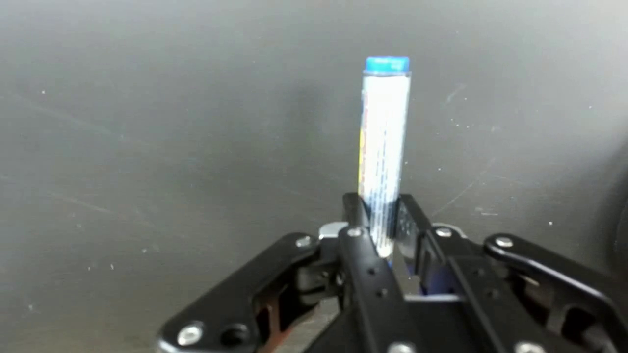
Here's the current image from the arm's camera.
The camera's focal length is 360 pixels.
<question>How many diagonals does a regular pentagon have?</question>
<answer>A regular pentagon has five diagonals.</answer>
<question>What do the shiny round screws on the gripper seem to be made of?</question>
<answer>Silvery metal</answer>
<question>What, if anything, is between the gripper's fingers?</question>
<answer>A white marker with a blue end is between the gripper's fingers.</answer>
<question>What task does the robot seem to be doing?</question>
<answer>It seems to be picking up or putting down a marker over a dark surface.</answer>
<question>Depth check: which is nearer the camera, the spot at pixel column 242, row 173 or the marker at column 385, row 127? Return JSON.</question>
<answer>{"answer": "marker at column 385, row 127"}</answer>
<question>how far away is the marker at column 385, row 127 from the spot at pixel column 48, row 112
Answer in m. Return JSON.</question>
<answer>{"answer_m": 0.218}</answer>
